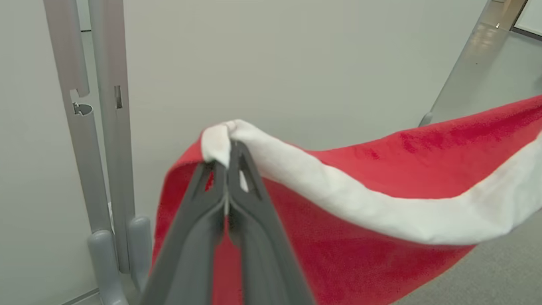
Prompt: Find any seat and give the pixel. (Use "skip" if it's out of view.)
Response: skip

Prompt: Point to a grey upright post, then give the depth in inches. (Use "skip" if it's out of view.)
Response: (107, 103), 16in

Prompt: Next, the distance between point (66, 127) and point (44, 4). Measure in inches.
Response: 6in

